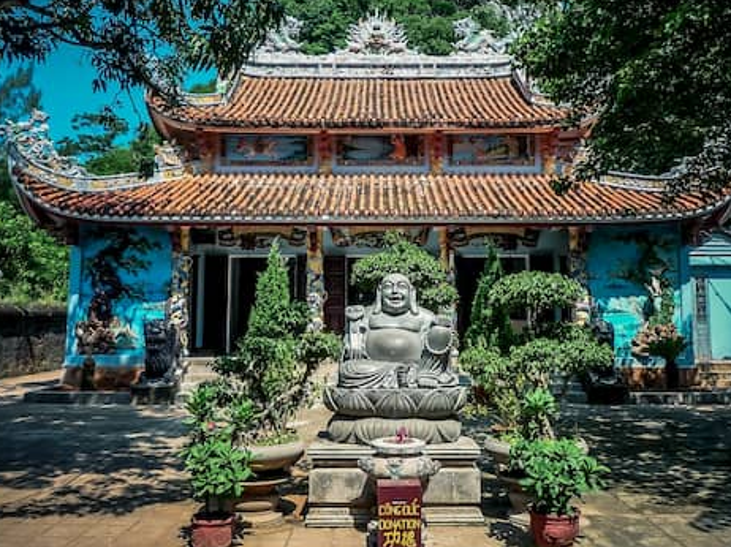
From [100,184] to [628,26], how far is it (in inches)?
414

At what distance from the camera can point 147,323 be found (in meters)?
12.0

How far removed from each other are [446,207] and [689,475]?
688cm

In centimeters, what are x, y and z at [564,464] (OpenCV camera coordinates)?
(132, 126, 425)

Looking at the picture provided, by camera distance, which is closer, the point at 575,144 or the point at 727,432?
the point at 727,432

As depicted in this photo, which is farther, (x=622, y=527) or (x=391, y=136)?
(x=391, y=136)

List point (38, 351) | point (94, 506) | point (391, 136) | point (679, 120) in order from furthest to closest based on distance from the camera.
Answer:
point (38, 351), point (391, 136), point (679, 120), point (94, 506)

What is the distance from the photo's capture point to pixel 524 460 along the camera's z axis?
4.46m

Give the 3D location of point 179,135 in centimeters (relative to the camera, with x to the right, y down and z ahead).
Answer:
(-419, -313, 1432)

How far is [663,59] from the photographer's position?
642 centimetres

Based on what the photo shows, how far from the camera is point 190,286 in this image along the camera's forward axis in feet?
44.4

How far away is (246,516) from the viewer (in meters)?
4.97

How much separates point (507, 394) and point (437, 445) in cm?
152

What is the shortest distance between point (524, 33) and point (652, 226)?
627cm

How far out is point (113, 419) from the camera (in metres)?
10.1

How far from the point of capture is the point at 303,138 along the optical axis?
46.8 ft

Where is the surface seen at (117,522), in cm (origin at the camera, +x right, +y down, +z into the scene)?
(-193, 194, 508)

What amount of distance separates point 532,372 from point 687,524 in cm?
170

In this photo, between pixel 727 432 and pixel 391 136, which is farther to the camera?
pixel 391 136

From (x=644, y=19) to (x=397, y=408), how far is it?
15.5 ft

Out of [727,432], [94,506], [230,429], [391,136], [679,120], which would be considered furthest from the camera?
[391,136]

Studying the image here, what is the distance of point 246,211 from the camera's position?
39.6 feet

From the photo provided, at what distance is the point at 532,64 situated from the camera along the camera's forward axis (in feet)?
25.6
